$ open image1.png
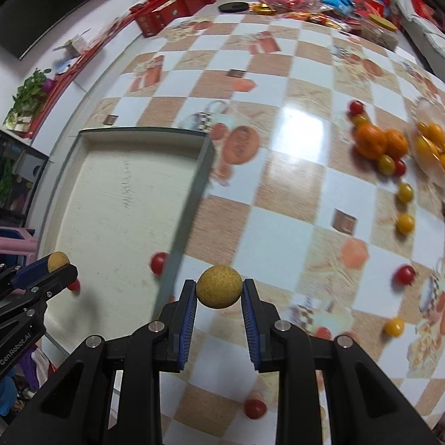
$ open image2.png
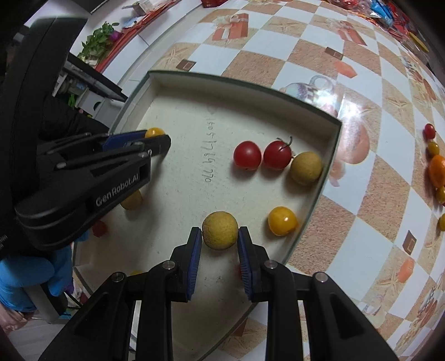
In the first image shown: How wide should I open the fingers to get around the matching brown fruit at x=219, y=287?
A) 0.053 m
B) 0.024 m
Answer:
B
